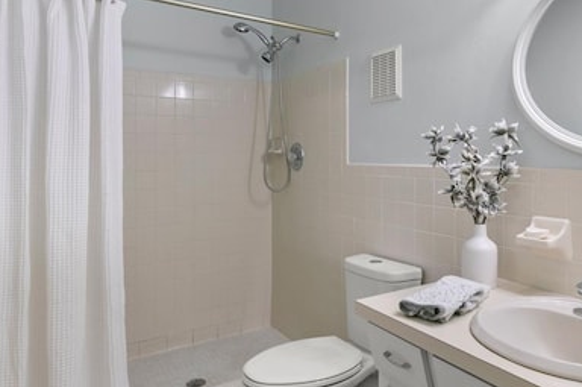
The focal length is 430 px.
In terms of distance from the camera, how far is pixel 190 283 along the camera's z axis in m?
2.77

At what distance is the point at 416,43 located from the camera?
5.49 feet

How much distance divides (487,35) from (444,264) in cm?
85

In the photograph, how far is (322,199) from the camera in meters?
2.37

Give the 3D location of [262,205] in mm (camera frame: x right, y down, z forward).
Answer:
(-166, 69, 2931)

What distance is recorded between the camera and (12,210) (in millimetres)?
1715

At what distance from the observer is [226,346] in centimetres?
277

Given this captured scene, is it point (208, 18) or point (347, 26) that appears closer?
point (347, 26)

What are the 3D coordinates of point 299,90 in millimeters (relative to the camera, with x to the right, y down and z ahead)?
(61, -624, 2558)

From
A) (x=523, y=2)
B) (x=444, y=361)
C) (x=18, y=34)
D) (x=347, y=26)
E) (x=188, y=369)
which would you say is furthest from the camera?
(x=188, y=369)

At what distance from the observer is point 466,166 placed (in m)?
1.30

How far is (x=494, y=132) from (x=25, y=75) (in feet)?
5.51

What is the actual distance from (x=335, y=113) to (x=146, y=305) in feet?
5.04

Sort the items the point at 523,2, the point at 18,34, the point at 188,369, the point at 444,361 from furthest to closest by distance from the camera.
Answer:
the point at 188,369 > the point at 18,34 > the point at 523,2 > the point at 444,361

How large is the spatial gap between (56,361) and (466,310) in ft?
4.84

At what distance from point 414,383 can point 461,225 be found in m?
0.60

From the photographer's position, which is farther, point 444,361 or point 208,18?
point 208,18

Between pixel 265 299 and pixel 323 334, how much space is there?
2.21ft

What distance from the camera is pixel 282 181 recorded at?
2787mm

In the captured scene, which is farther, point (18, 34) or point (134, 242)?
point (134, 242)

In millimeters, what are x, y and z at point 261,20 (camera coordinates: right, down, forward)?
(-135, -838, 2052)

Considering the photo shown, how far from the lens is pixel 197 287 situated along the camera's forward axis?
9.15 ft

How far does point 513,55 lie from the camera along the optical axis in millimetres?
1274
